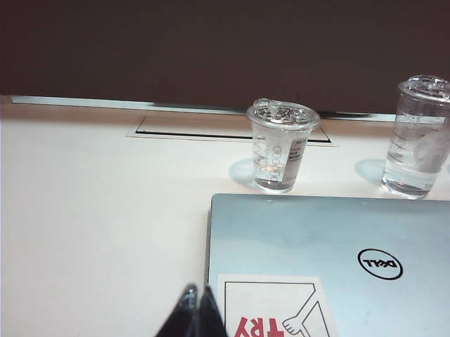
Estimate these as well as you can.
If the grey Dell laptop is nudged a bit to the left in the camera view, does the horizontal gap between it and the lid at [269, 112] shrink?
yes

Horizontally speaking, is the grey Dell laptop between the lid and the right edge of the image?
yes

